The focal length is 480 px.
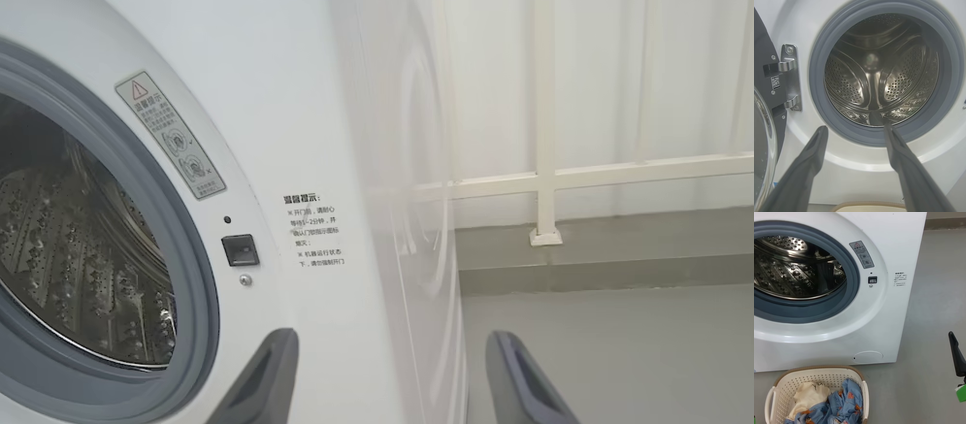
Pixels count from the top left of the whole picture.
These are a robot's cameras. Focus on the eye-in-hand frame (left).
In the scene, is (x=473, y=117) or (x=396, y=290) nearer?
(x=396, y=290)

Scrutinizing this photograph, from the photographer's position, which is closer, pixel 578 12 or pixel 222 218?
pixel 222 218

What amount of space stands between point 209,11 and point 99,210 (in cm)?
55.3

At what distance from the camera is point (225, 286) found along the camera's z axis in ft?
1.06

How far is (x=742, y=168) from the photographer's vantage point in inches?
37.03

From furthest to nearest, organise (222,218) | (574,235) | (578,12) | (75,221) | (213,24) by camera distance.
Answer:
(574,235), (578,12), (75,221), (222,218), (213,24)

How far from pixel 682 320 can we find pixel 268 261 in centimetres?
84.9

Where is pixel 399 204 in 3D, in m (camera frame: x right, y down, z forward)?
(0.016, -0.004, 0.336)

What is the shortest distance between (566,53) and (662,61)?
18.4cm

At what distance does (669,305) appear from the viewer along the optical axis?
0.90 meters

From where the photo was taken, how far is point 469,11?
977 millimetres

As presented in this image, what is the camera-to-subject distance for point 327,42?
0.24 metres

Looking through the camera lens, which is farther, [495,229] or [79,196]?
[495,229]

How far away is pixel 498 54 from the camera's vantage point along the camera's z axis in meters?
0.99

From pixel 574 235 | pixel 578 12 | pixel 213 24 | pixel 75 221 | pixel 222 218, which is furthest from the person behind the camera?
pixel 574 235

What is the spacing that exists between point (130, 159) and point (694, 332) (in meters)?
0.91

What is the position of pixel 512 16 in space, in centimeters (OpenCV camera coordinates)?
(26.3, -37.5, 96.5)

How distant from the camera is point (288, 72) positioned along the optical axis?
0.24 metres

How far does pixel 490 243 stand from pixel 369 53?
0.90m

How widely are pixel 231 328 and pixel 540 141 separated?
0.82 meters

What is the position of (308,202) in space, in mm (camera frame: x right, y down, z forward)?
(-39, -4, 268)

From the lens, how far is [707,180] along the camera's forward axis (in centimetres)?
106.8

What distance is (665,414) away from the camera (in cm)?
66.0
